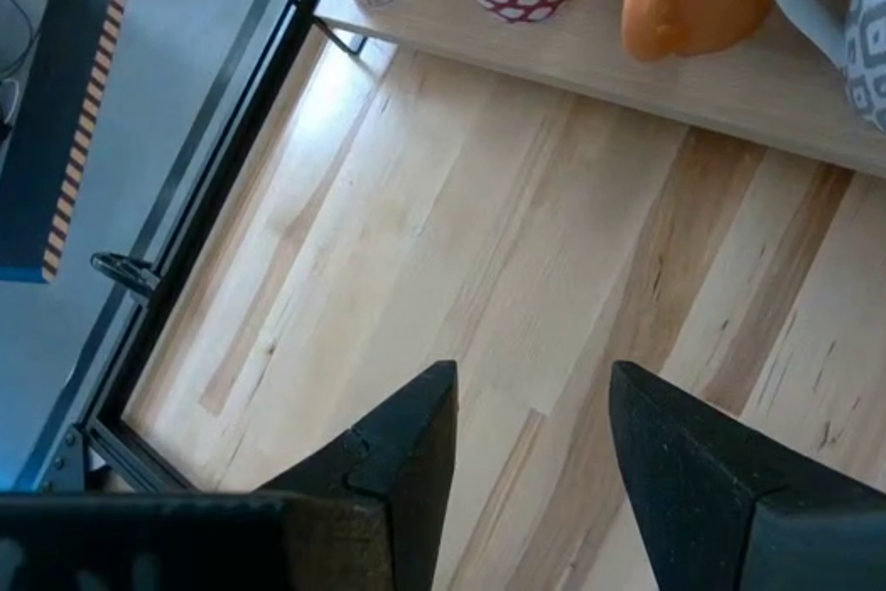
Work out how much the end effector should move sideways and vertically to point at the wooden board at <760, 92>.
Correction is 11.8 cm right and 5.7 cm up.
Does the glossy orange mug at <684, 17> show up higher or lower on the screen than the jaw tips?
In the picture, the glossy orange mug at <684, 17> appears higher than the jaw tips.
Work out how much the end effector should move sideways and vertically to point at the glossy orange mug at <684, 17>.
Correction is 7.0 cm right and 8.6 cm up.
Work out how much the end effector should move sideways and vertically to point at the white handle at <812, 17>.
Correction is 11.2 cm right and 8.3 cm up.
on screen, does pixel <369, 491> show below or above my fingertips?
In the camera image, pixel <369, 491> is below the fingertips.
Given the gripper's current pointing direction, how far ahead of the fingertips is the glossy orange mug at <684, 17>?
15.7 cm ahead.
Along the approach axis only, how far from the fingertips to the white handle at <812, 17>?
That'd be 13.5 cm.
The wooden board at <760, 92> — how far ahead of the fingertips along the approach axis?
Close to 18.2 cm.
